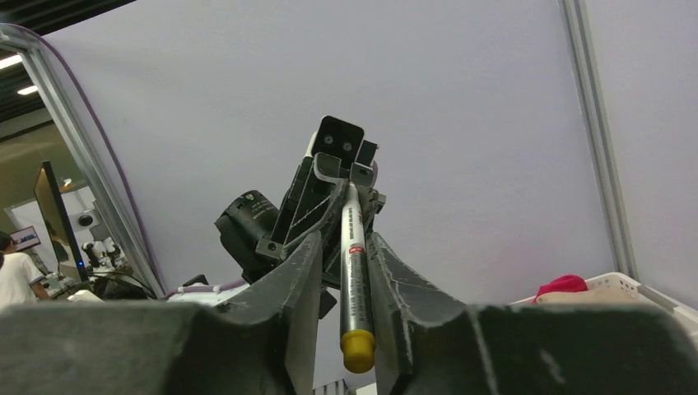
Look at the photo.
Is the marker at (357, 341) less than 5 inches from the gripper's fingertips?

yep

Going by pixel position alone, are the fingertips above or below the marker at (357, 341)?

above

